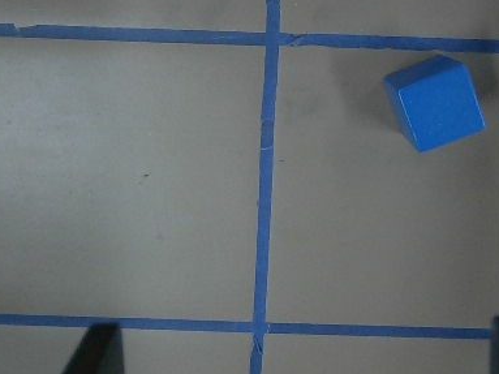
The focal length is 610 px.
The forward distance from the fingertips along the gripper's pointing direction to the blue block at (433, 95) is 25.5 centimetres.
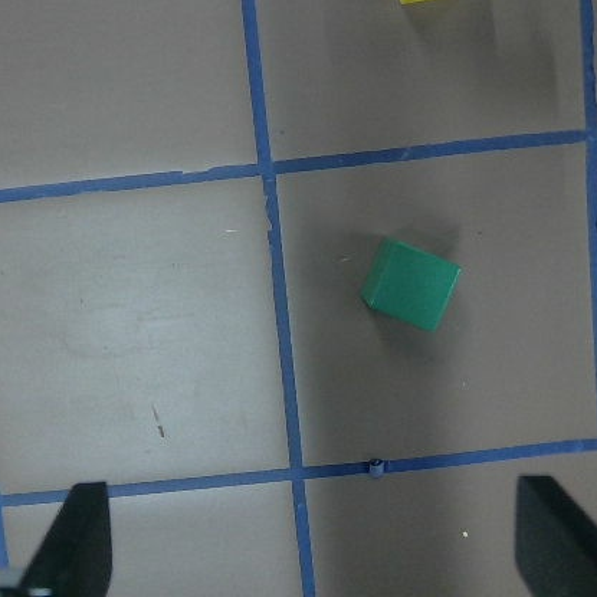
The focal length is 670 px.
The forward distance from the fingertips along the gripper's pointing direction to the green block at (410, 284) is 29.4 centimetres.
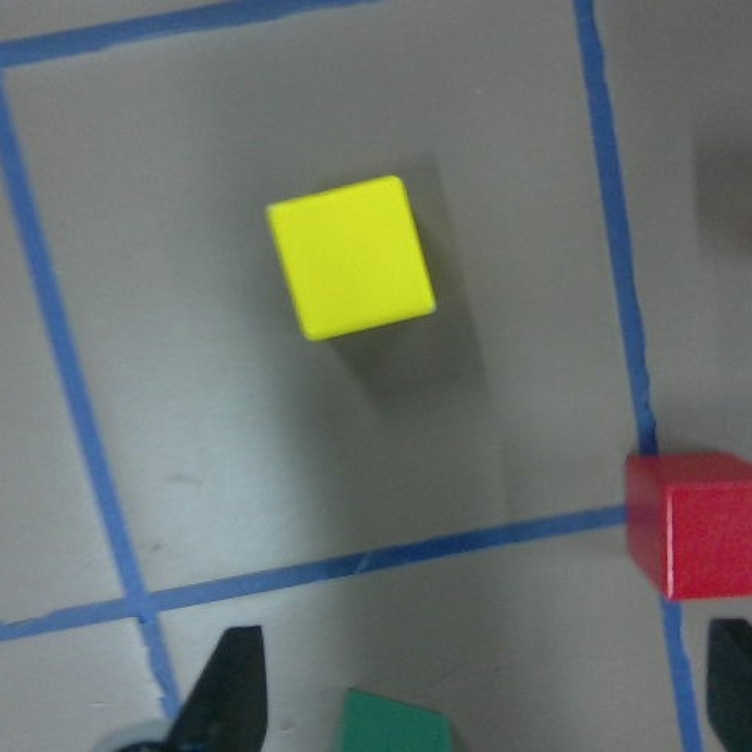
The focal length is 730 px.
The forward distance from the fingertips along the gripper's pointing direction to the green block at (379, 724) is 15.0 centimetres.
